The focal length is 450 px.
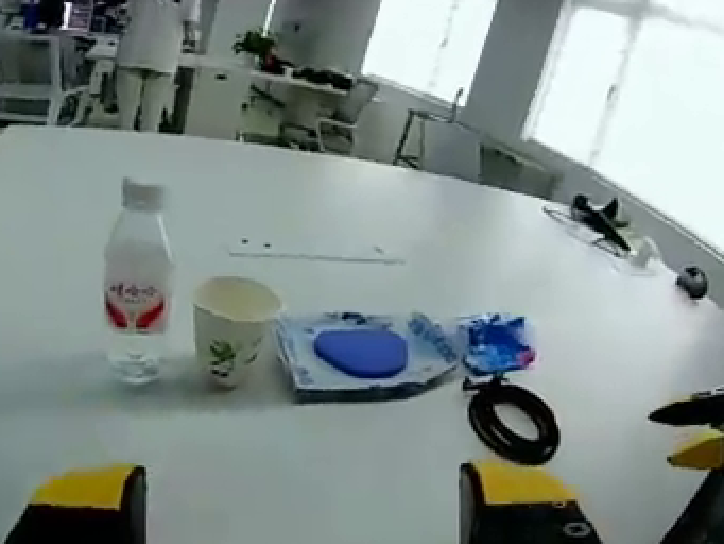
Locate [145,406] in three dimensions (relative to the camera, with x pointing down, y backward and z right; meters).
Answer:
(0.111, -0.322, -0.173)

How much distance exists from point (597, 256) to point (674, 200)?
1.408m

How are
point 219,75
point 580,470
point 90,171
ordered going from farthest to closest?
point 219,75 > point 90,171 > point 580,470

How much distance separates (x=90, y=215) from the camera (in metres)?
0.550

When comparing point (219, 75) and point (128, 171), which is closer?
point (128, 171)

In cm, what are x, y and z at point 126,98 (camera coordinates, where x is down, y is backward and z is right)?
(-108.9, -235.5, -143.2)

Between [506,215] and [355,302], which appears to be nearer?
[355,302]

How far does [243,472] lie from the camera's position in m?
0.302

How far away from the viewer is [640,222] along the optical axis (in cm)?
226.1

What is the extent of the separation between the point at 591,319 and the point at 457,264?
11.72 inches

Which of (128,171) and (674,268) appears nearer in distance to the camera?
(128,171)

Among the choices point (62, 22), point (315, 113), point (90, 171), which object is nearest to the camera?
point (90, 171)

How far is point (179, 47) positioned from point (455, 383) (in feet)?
8.900

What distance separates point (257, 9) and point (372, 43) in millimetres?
1967

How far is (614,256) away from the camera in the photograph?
1377mm

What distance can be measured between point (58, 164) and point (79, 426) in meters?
0.607

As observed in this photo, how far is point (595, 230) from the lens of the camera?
1.647m

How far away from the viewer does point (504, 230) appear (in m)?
1.124

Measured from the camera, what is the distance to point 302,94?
3665 mm

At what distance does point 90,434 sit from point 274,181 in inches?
27.57

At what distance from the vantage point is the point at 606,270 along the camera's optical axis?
1162 mm

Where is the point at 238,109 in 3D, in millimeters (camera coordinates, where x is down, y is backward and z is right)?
(-1229, -3131, -903)

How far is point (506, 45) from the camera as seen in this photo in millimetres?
3024
